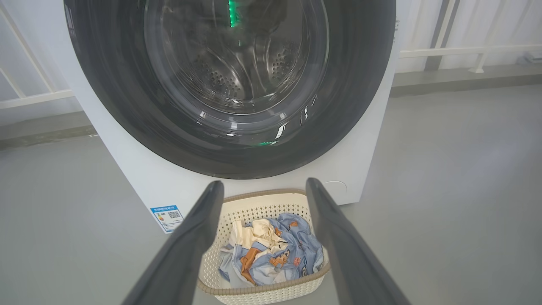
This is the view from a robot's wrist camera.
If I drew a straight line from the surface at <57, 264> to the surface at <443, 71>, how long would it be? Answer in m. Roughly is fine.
2.11 m

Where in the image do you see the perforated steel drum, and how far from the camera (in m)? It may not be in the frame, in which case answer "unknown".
<237, 76>, 0.42 m

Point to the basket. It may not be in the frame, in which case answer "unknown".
<263, 208>

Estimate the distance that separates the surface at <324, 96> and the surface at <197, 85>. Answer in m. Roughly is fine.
0.24 m

